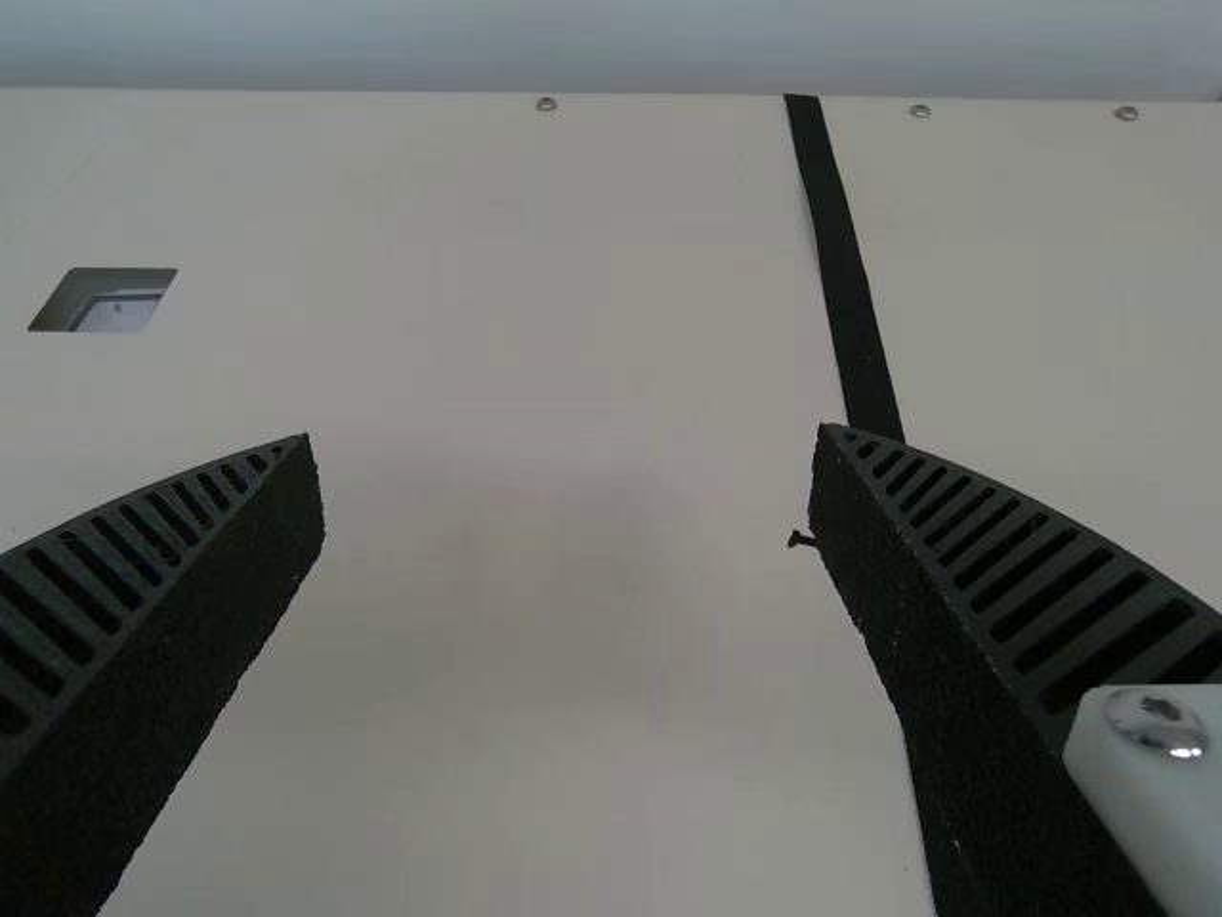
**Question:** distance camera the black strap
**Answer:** Approximately 14.1 in.

